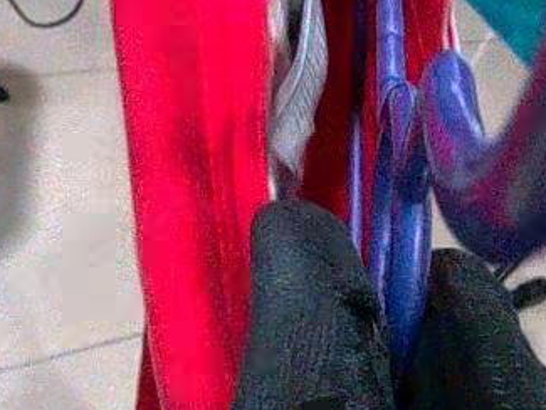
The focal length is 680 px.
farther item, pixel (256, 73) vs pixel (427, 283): Pixel (256, 73)
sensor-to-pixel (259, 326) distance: 68 millimeters
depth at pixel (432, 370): 70 millimeters
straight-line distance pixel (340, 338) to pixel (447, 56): 32 millimeters
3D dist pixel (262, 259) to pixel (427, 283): 20 millimeters
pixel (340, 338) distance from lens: 64 millimeters
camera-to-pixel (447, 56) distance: 72 millimeters
